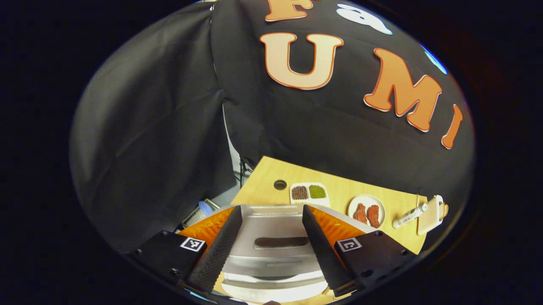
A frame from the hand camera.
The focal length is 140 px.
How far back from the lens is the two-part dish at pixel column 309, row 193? Relative to the camera, the two-part dish at pixel column 309, row 193 sits at a depth of 19.6 inches.
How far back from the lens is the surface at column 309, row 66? Relative to the camera, the surface at column 309, row 66 sits at a depth of 16.0 inches.
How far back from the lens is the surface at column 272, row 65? Relative to the camera, the surface at column 272, row 65 sits at a depth of 18.4 inches.
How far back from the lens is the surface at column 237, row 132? Relative to the camera, the surface at column 237, row 132 sits at a depth of 33.8 inches.
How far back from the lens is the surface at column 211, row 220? Relative to the camera, the surface at column 211, row 220 sits at a depth of 4.2 inches.
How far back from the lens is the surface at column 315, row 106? Relative to the camera, the surface at column 315, row 106 sits at a depth of 20.0 inches.
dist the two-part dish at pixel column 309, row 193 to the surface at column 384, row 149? Measured point to point, the two-part dish at pixel column 309, row 193 and the surface at column 384, row 149 are 16.2 inches apart.
